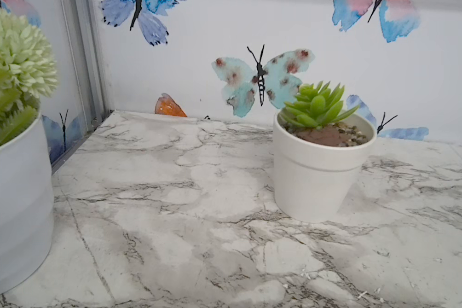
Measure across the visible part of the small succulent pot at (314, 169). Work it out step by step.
True size ≈ 7.5 cm
Edges: (274, 167), (360, 168)
Size in pixels = √((360 - 274)² + (168 - 167)²) = 86 px
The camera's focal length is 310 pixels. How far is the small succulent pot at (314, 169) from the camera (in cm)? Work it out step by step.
Depth = focal length · true size / size in pixels = 310 · 7.5 / 86 = 27.0 cm
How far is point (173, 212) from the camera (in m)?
0.312
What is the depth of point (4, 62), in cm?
18.7
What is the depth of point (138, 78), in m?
0.511
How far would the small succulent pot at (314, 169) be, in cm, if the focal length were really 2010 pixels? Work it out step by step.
Depth = focal length · true size / size in pixels = 2010 · 7.5 / 86 = 175.3 cm
